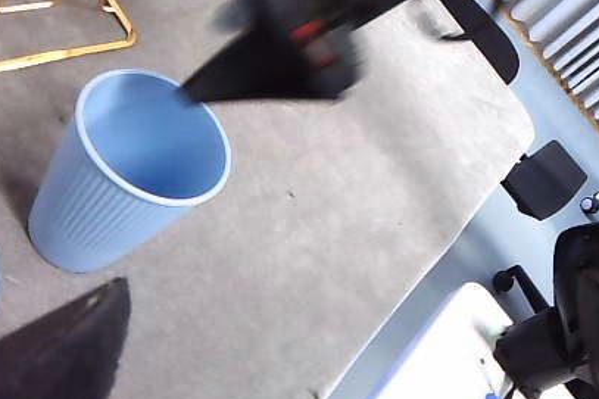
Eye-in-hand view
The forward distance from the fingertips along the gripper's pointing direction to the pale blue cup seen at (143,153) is 0.253 meters.
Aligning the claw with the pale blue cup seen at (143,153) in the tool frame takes 0.124 meters left and 0.061 meters down.
